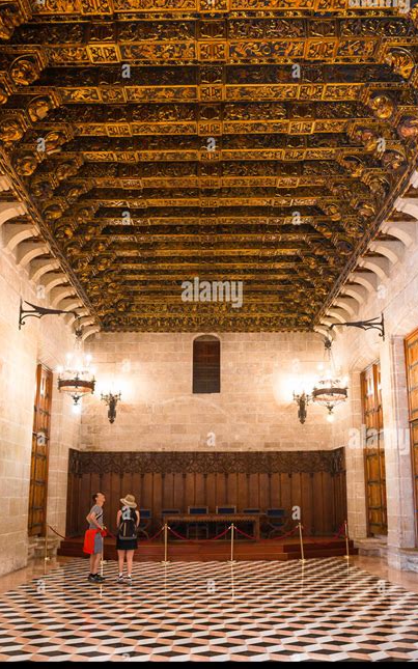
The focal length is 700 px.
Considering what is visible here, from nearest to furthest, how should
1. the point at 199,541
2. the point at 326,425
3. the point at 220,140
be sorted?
the point at 220,140 < the point at 199,541 < the point at 326,425

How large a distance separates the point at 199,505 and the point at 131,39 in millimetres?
12860

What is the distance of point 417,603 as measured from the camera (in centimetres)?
857

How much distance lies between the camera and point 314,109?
8.92 meters

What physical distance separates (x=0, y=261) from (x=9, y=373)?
6.33 ft

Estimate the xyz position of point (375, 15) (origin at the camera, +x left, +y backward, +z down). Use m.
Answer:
(-1.71, -7.10, -3.28)

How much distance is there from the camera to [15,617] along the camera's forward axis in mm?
7767

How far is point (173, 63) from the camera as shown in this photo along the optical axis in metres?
7.92

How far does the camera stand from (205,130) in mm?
9309

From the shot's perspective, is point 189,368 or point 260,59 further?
point 189,368

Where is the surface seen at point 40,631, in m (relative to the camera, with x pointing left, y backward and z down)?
(1.66, -7.00, 2.93)

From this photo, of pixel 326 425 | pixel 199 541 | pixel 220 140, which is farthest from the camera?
pixel 326 425

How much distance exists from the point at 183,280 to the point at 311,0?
9.63m

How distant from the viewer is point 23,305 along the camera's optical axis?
1281 centimetres

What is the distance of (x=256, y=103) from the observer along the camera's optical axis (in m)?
8.99

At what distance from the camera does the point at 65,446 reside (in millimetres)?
16764

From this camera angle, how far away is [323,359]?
18.8 m

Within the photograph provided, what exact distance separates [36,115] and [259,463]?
11857 mm

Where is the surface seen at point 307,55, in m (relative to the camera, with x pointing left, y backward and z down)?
(-1.09, -7.66, -3.08)

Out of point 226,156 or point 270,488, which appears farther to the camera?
point 270,488

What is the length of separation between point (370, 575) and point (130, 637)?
5999 mm

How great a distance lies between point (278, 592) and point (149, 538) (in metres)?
7.54

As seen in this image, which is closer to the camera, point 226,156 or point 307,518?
point 226,156
